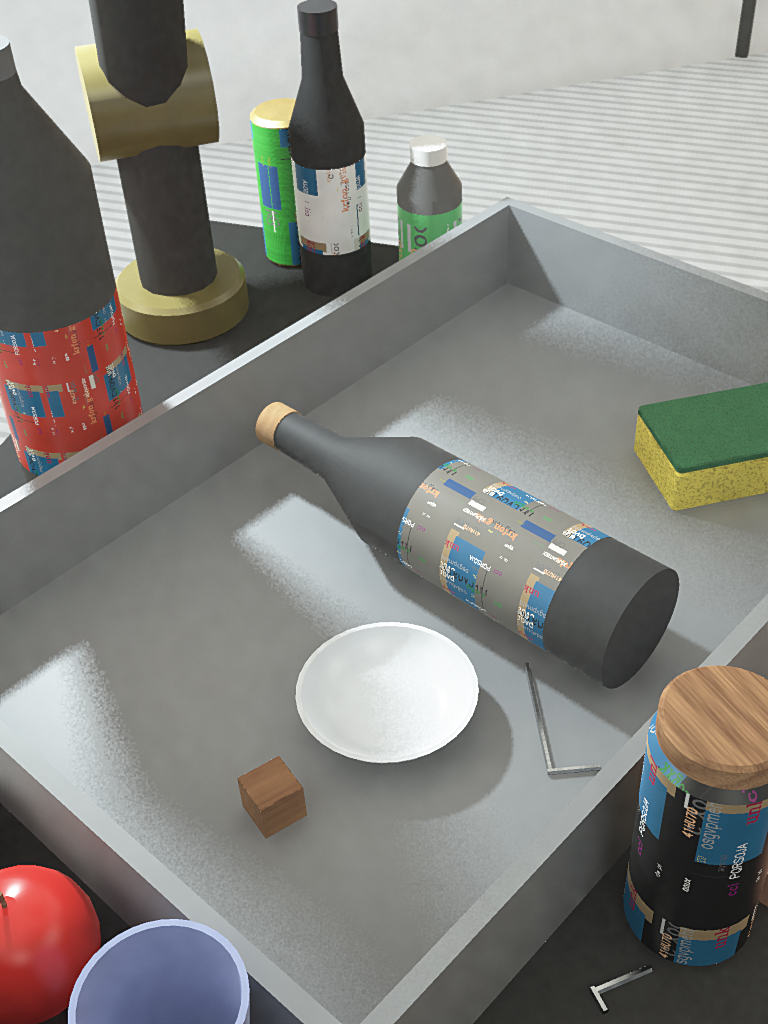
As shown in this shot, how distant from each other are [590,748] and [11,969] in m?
0.318

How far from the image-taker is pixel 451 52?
10.529 ft

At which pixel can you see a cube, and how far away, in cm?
(272,796), 64.4 cm

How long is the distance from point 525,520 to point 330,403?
0.267 meters

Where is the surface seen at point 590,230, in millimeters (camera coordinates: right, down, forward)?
(160, -218, 974)

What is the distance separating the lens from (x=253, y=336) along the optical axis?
3.342ft

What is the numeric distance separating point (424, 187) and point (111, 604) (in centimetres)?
43.1

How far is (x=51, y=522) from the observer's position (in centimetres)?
78.6

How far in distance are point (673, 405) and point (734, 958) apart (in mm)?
386

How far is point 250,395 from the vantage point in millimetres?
875

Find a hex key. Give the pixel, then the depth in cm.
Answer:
(543, 735), 69.4 cm

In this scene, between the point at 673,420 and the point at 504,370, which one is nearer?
the point at 673,420

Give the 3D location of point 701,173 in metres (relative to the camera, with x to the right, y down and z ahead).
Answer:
(0.747, -0.796, 2.952)

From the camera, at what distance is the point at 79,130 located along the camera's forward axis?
10.039 feet

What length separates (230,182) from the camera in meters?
3.023

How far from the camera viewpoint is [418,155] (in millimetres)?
990

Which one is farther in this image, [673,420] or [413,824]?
[673,420]

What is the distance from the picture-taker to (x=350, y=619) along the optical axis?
771mm

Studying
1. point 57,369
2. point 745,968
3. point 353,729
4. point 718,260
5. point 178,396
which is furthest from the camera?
point 718,260
